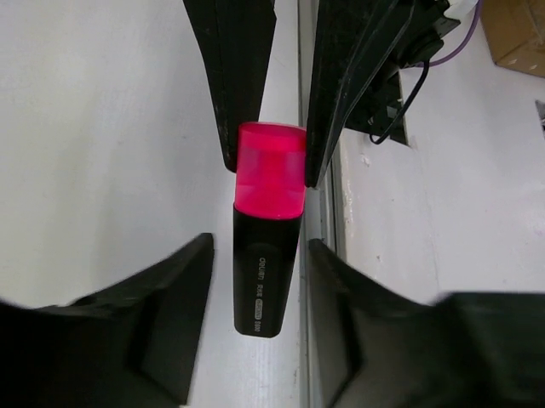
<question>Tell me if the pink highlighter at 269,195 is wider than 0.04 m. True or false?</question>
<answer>false</answer>
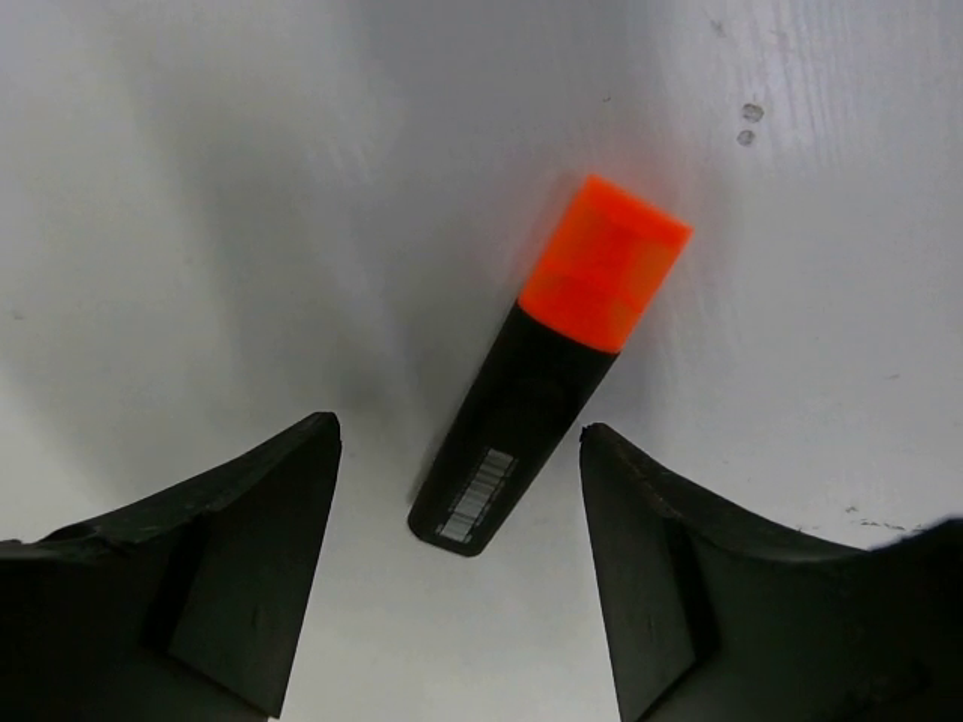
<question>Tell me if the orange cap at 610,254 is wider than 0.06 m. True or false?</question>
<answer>false</answer>
